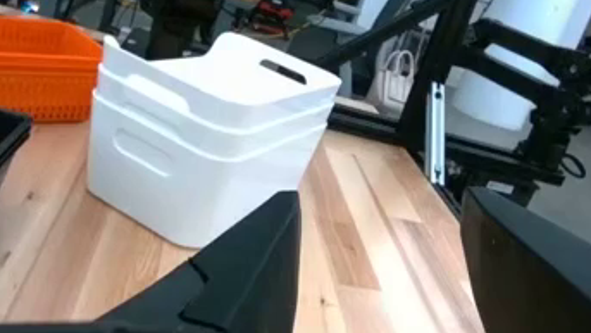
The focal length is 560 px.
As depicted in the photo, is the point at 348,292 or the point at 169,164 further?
the point at 348,292

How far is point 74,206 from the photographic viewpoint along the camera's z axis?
0.445 m

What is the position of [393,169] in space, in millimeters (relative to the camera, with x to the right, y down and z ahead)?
(132, 4, 746)

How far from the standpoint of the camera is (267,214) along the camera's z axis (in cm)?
9.4

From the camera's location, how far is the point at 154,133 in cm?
41.2

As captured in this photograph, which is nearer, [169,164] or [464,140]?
[169,164]

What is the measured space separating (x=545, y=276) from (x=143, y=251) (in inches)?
14.98

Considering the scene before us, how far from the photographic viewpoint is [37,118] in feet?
1.776

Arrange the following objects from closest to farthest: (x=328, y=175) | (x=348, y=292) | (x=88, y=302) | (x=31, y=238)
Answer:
(x=88, y=302) < (x=31, y=238) < (x=348, y=292) < (x=328, y=175)

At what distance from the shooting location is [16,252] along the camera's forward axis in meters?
0.379

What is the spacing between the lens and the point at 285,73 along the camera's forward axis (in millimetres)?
577

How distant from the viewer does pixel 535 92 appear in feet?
2.823

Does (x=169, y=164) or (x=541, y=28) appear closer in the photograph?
(x=169, y=164)

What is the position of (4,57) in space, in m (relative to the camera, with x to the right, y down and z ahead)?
(-0.249, -0.094, 0.485)

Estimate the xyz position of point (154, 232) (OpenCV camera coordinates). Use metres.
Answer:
(-0.109, 0.050, 0.445)

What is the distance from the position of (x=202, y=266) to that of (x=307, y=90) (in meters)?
0.395

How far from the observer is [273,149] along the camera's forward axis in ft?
1.471

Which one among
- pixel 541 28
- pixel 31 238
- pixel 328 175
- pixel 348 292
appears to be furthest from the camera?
pixel 541 28

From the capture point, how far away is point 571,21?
11.157ft

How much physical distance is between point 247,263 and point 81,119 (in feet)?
1.791

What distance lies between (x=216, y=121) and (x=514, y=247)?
1.062 ft

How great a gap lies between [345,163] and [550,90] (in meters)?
0.381

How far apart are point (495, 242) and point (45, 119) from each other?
1.763ft
